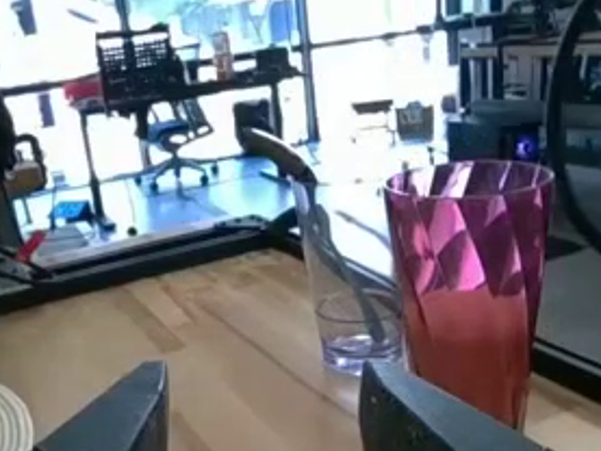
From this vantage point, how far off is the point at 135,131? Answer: Relative to the camera, the point at 135,131 sits at a depth of 447.1 cm.
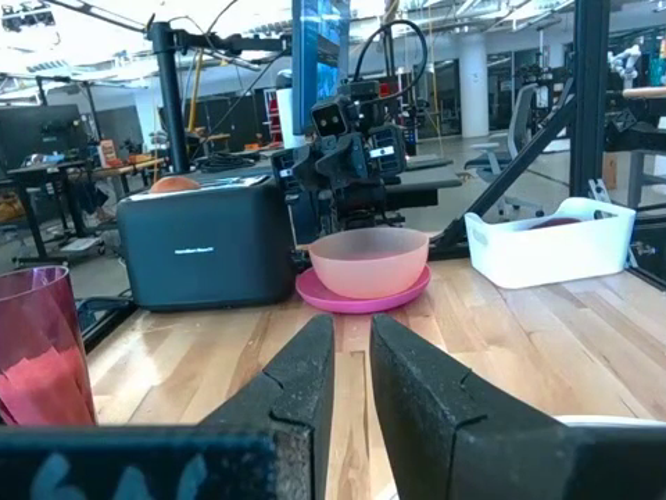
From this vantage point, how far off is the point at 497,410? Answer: Relative to the camera, the point at 497,410 sits at a depth of 6.3 cm.
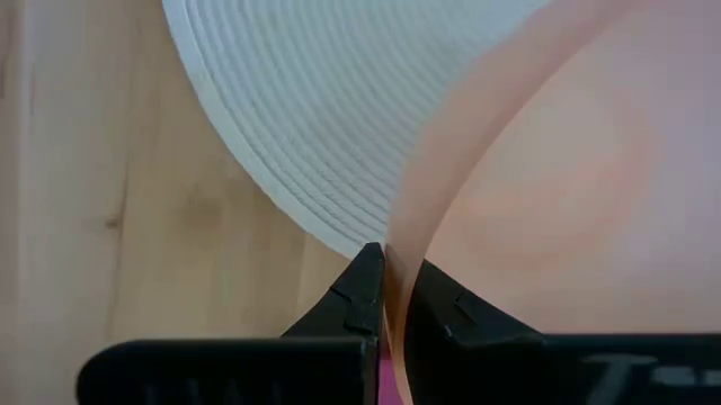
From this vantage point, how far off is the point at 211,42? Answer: Relative to the camera, the point at 211,42 sits at a depth of 17.3 cm.
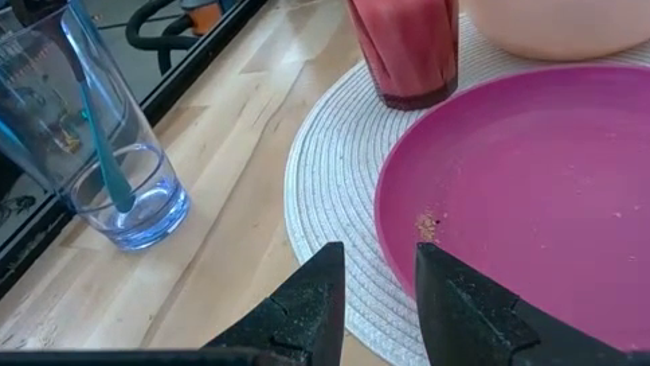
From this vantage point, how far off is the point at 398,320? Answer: Relative to the camera, the point at 398,320 sits at a depth of 20.4 cm.
